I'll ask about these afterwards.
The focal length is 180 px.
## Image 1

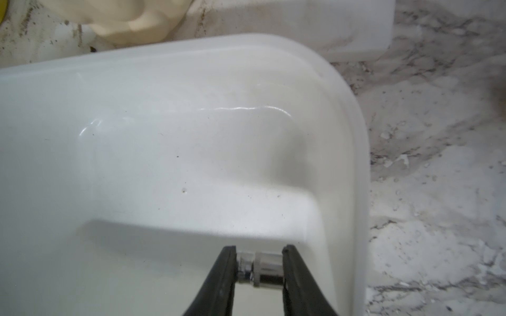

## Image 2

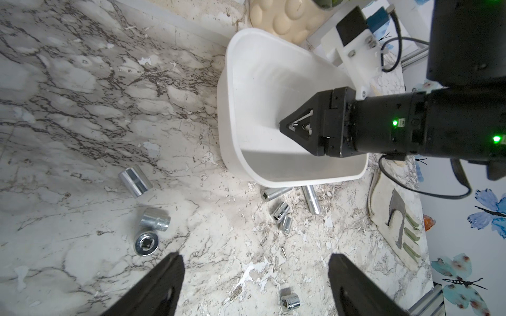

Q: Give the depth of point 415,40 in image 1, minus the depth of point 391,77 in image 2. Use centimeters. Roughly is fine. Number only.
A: -45
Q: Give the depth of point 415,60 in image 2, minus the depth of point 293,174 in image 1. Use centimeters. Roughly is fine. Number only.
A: 52
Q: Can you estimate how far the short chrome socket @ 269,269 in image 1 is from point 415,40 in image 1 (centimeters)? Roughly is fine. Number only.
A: 16
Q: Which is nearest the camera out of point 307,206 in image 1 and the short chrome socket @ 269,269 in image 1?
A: short chrome socket @ 269,269 in image 1
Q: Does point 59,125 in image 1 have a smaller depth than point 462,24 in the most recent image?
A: no
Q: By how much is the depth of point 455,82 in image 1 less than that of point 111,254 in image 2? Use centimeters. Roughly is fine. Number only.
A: 4
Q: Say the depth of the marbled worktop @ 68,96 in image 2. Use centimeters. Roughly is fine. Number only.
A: 15
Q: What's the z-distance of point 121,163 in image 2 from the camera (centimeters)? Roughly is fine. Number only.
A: 17
